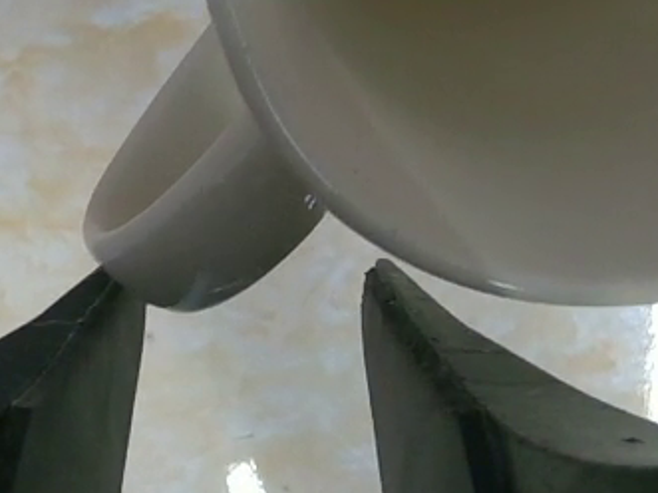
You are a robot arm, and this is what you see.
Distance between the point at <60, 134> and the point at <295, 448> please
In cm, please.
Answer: Roughly 15.7 cm
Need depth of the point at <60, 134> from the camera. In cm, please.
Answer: Roughly 22.3 cm
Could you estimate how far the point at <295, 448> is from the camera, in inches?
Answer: Roughly 12.2 in
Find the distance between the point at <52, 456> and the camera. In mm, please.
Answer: Roughly 84 mm
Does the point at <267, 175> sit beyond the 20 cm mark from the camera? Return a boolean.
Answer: False
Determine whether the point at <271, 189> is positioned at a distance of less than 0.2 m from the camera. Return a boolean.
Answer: True
